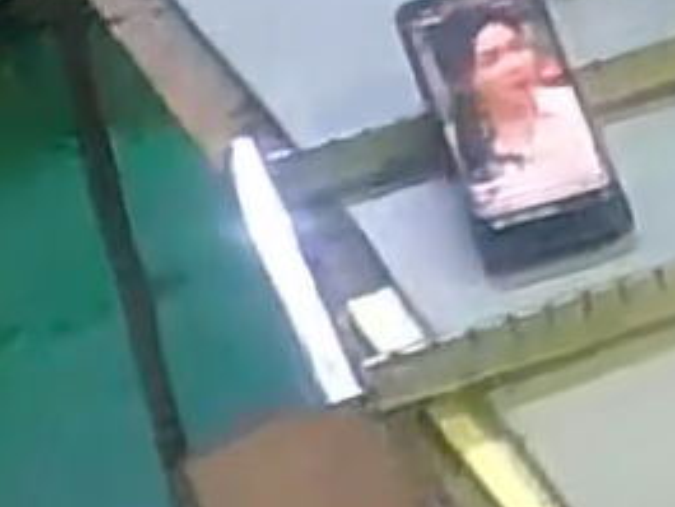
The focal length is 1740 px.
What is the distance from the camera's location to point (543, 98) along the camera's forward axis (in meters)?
0.892

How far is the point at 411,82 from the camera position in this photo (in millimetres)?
928

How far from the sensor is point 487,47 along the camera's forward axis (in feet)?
2.987

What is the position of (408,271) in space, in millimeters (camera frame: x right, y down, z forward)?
(36, 9, 883)

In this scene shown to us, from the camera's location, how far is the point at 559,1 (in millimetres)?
1012

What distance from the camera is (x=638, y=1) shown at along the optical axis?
100.4 cm

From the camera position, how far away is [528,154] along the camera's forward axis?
860 mm

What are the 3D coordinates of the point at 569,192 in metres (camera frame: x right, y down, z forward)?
(0.115, -0.030, 0.860)

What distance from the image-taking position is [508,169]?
2.805 feet

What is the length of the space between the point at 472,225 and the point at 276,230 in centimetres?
9.9

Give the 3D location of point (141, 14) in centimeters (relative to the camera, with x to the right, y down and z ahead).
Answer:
(-11.6, -14.1, 102.2)

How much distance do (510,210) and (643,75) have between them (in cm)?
13.8

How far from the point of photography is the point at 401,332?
2.871 feet

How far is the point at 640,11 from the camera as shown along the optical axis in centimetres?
100.3
